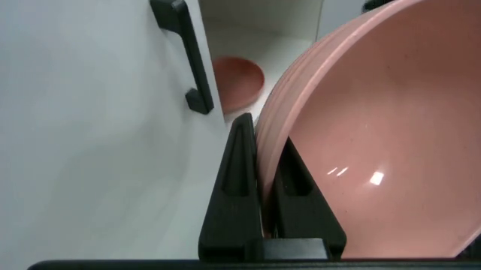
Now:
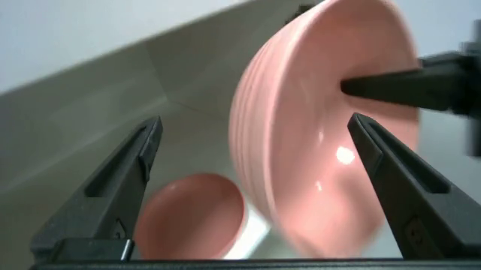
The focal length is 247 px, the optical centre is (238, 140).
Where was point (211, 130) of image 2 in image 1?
[216, 28]
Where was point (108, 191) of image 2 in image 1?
on the gripper
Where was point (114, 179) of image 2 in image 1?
on the gripper
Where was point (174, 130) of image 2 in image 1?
hidden
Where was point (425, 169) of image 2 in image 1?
on the gripper
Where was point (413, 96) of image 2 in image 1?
out of view
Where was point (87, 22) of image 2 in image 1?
out of view
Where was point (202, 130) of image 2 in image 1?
[208, 29]
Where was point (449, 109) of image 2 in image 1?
out of view
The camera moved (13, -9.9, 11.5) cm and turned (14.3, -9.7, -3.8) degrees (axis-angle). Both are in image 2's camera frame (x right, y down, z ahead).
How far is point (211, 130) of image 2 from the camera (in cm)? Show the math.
Same point in image 1: (216, 28)
Lens distortion: small
With the camera's turn undone = (216, 28) rotated by (-14.3, 9.7, 3.8) degrees = (263, 96)
Parallax in x = 263 - 211 = 52 px
Pixels from centre = 263 - 238 = 25 px
Depth = (focal length × move right - pixels from centre × move ahead) / parallax = (247 × 13 - 25 × 11.5) / 52 = (3211 - 287.5) / 52 = 2923.5 / 52 = 56.2 cm
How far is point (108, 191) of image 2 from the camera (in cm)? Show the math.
Same point in image 1: it moves with the camera, so can't triangulate
Depth by eye ≈ 8.0 cm
